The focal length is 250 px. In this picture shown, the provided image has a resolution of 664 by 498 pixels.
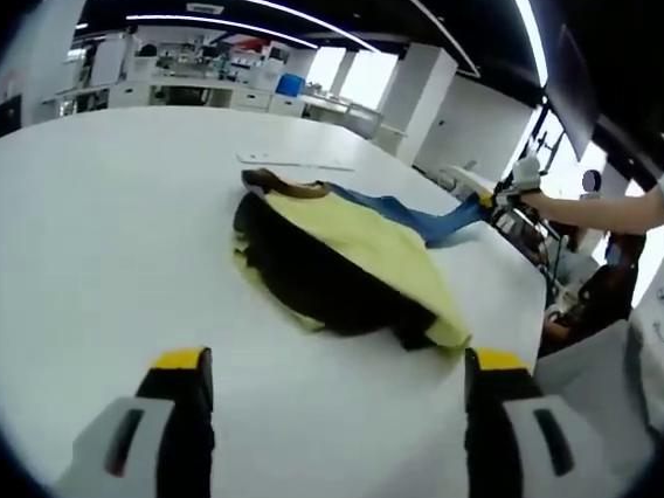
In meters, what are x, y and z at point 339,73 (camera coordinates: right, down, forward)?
(0.199, -5.021, 5.738)

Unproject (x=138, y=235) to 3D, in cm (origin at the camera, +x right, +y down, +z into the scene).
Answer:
(-20.8, -1.4, 20.4)

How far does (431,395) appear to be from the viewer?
0.181 meters

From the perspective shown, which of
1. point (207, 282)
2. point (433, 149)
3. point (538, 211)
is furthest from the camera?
point (433, 149)

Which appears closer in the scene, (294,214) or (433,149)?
(294,214)

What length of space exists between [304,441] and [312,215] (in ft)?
0.920

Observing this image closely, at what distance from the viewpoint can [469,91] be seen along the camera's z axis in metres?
3.824

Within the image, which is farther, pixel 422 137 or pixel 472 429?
pixel 422 137

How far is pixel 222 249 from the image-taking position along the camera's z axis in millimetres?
240

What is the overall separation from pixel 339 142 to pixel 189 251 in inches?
30.52

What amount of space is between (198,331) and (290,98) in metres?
2.543

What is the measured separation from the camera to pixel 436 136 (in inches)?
181.57

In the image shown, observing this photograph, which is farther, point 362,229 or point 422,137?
point 422,137

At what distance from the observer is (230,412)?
0.125 meters

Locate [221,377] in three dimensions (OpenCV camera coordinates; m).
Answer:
(-0.077, 0.089, 0.142)

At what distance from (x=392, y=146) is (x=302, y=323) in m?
4.261

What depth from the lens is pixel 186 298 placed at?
0.179 metres

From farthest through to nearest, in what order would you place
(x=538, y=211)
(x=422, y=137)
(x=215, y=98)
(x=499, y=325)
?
(x=422, y=137)
(x=215, y=98)
(x=538, y=211)
(x=499, y=325)

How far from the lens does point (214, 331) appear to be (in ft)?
0.551

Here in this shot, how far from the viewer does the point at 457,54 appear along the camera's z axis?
9.929 feet

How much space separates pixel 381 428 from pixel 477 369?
0.108 m

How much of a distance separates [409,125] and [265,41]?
5.314 metres

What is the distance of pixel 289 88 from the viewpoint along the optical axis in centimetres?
222.0
